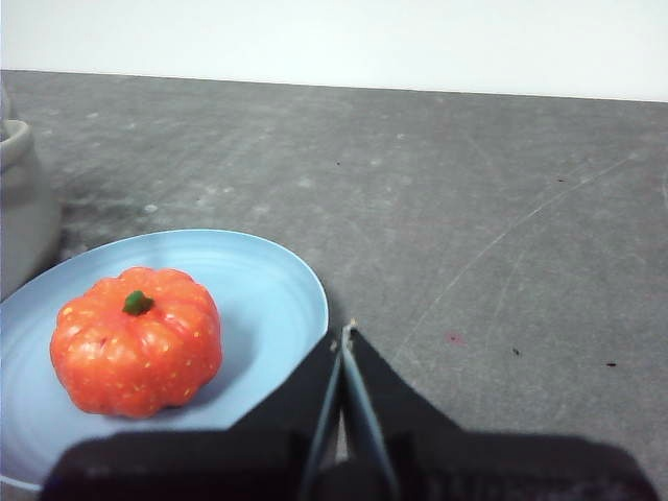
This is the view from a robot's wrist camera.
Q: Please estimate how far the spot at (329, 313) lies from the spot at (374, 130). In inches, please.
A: approximately 13.4 in
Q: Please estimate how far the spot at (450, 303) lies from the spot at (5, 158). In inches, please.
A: approximately 10.7 in
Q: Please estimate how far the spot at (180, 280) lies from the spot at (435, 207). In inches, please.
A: approximately 9.9 in
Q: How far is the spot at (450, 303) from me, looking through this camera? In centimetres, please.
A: approximately 32.1 cm
